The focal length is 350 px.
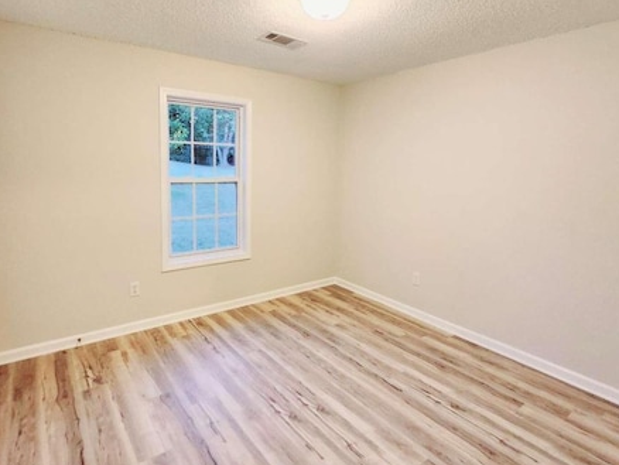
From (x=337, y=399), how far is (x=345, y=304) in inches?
61.6

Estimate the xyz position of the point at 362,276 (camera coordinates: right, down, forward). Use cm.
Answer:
(59, 47, 422)

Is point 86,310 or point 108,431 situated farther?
point 86,310

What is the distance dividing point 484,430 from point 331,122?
319 centimetres

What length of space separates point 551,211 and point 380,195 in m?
1.56

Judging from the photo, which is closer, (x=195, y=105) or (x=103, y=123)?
(x=103, y=123)

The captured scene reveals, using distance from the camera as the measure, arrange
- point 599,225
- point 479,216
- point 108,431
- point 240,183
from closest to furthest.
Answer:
point 108,431 → point 599,225 → point 479,216 → point 240,183

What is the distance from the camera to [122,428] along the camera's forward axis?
2.03 m

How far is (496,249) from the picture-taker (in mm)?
2995

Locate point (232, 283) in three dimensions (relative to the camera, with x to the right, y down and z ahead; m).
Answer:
(-0.81, 0.49, 3.67)

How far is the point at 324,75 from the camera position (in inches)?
144

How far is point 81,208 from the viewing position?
2687mm

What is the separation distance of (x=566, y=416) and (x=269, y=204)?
2.80m

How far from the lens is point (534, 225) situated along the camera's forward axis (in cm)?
276

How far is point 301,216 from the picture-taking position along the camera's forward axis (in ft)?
13.5

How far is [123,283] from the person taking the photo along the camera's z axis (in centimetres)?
298

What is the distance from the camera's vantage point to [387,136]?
3.68 m

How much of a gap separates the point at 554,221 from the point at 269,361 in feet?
7.58

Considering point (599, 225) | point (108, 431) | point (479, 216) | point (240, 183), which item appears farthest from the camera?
point (240, 183)

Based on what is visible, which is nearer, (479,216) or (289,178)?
(479,216)

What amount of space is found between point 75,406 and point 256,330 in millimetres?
1433

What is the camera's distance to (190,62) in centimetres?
297

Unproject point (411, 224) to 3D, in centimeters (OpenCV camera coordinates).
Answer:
(100, -12, 359)
